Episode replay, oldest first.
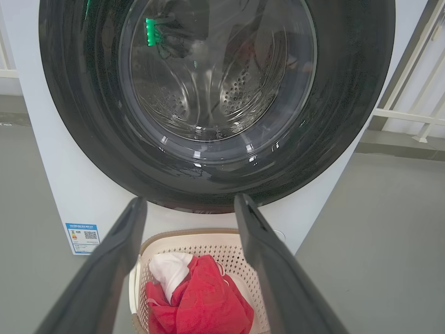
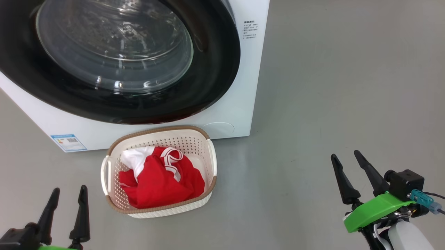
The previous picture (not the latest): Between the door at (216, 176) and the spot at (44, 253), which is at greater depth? The spot at (44, 253).
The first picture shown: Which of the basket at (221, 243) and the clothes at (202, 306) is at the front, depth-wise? The clothes.
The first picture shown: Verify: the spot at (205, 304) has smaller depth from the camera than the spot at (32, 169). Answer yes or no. Yes.
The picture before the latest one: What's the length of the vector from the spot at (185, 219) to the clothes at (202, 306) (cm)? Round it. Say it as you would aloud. Seventeen centimetres.
